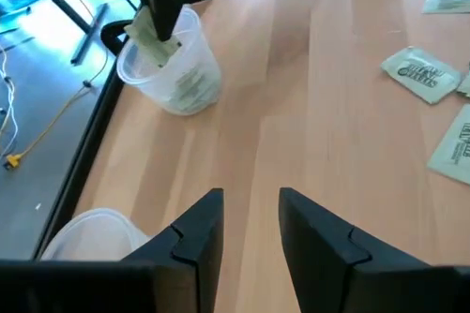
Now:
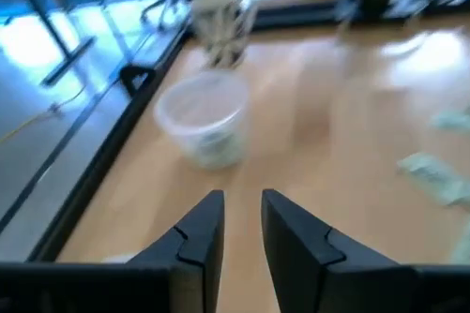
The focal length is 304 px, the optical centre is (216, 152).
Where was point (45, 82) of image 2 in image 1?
[74, 61]
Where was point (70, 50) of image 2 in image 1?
[87, 23]
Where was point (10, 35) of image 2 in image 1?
[34, 22]
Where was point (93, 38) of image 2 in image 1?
[106, 5]
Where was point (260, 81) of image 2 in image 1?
[237, 8]
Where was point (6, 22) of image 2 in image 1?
[27, 11]
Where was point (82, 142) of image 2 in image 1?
hidden
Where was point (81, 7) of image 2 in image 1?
out of view
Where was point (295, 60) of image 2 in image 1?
out of view
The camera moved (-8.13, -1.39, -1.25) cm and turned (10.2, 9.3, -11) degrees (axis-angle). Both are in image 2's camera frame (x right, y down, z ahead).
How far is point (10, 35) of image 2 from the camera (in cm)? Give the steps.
Same point in image 1: (34, 22)
Lens distortion: small
With the camera's turn undone = (34, 22) rotated by (-10.2, -9.3, 11) degrees = (2, 34)
Parallax in x = 2 - 10 = -8 px, too small to triangulate
Depth ≈ 365.8 cm
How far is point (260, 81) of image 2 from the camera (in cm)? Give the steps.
Same point in image 1: (237, 8)
Lens distortion: small
With the camera's turn undone = (237, 8) rotated by (-10.2, -9.3, 11) degrees = (208, 71)
Parallax in x = 208 - 260 = -52 px
Pixels from centre = 208 - 216 = -8 px
Depth = (focal length × move right - pixels from centre × move ahead) / parallax = (304 × (-8.13) - (-8) × (-1.25)) / (-52) = (-2471.52 - 10) / (-52) = -2481.52 / (-52) = 47.7 cm
